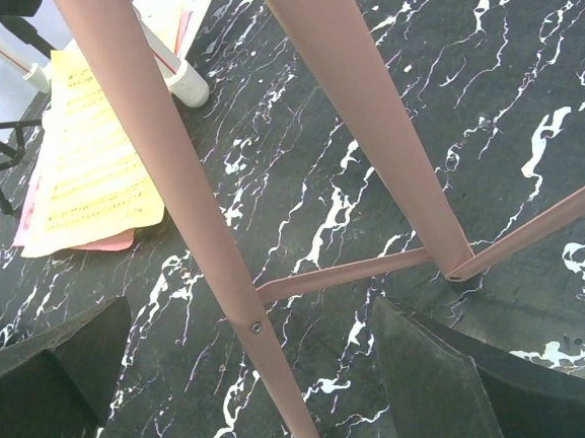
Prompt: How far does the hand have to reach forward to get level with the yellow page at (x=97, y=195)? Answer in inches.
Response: Looks like 11.0 in.

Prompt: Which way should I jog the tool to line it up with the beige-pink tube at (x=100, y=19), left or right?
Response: Left, no doubt.

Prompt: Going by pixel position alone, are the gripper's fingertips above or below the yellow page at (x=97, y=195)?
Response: In the camera image, the gripper's fingertips are below the yellow page at (x=97, y=195).

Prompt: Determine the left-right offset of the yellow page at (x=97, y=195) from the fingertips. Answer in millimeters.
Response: From here, 169 mm left.

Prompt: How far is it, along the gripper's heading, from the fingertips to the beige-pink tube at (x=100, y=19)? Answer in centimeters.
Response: It's 0.6 cm.

